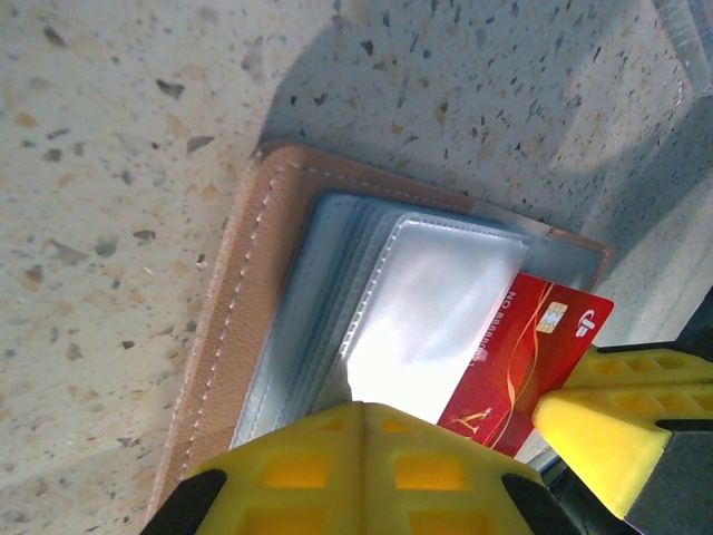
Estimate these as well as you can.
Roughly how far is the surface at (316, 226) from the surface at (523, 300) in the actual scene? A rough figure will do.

My estimate is 8 centimetres.

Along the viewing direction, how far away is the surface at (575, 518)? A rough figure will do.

39 centimetres, roughly.

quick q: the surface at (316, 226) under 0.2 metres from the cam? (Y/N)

Y

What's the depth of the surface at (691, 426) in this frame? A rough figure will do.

The surface at (691, 426) sits about 13 centimetres away.

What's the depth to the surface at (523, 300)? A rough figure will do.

Roughly 13 centimetres from the viewpoint.

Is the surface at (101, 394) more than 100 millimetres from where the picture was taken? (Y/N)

N

